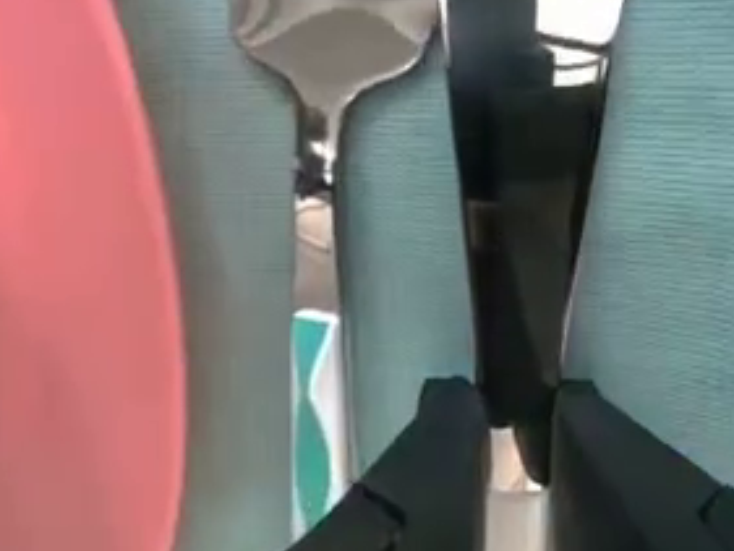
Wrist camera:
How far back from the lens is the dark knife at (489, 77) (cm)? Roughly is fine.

I'd estimate 10cm.

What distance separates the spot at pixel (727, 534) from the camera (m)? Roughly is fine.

Approximately 0.06m.

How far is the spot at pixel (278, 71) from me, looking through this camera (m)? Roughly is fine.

Maybe 0.11m.

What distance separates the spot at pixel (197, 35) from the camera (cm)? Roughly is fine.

Close to 11cm.

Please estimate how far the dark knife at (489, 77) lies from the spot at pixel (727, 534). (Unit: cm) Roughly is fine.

~6cm

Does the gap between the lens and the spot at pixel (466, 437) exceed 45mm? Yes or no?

Yes.

